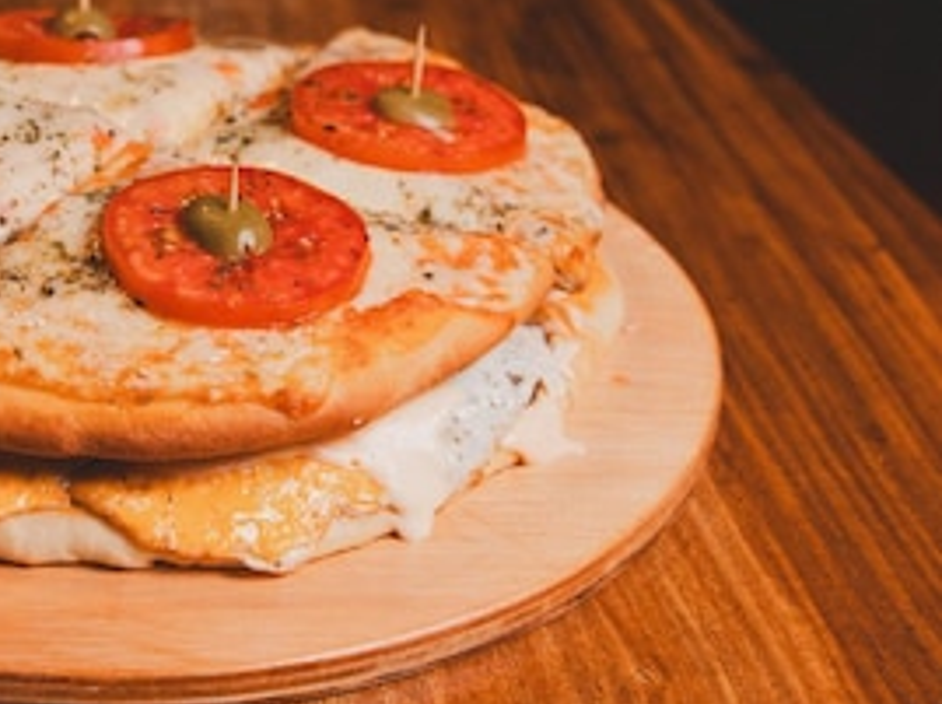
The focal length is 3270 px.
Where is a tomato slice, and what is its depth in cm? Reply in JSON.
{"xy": [236, 281], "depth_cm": 81.0}
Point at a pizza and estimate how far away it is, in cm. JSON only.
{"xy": [127, 292], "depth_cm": 82.0}
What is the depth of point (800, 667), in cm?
78.9
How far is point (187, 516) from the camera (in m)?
0.79
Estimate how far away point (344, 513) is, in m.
0.80
